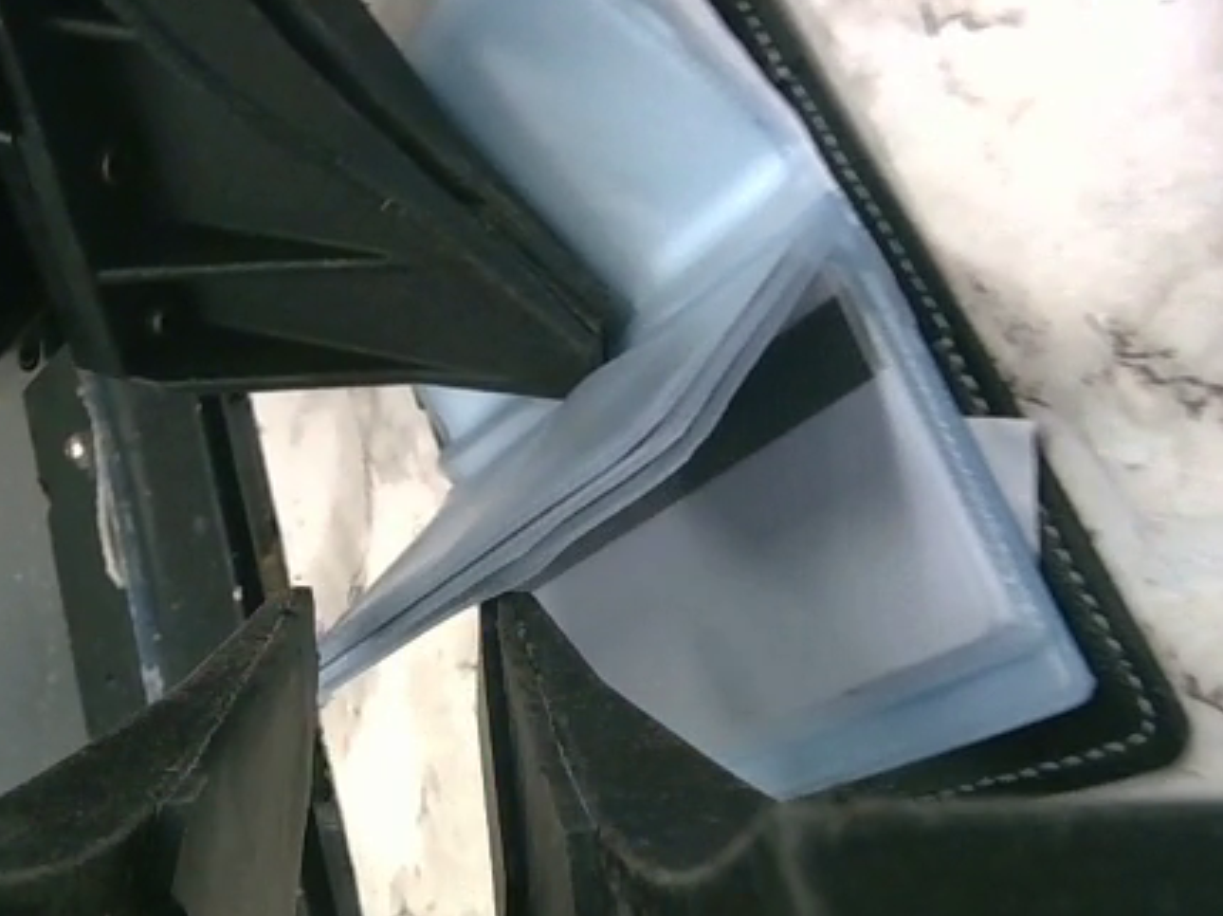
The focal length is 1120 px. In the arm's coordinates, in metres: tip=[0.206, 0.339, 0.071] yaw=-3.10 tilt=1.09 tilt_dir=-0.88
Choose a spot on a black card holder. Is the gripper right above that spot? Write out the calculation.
Black card holder: pixel (1130, 729)
Going straight down, the gripper lands at: (665, 564)
Gap right in the image: about 0.071 m
Gap up in the image: about -0.012 m
Image right, in the arm's axes = (cos(yaw), sin(yaw)) = (cos(-3.10), sin(-3.10)) = (-0.999, -0.042)
Image up, in the arm's axes = (-sin(yaw), cos(yaw)) = (0.042, -0.999)
Move = gap right * image right + gap up * image up = 0.071 * (-0.999, -0.042) + (-0.012) * (0.042, -0.999) = (-0.071, 0.009) m
Goal = tip + move = (0.206, 0.339) + (-0.071, 0.009) = (0.135, 0.348) m
Length of the move = sqrt((-0.071)^2 + 0.009^2) = 0.072 m
Lined up (within 0.02 m)? 0.072 >= 0.02, so no
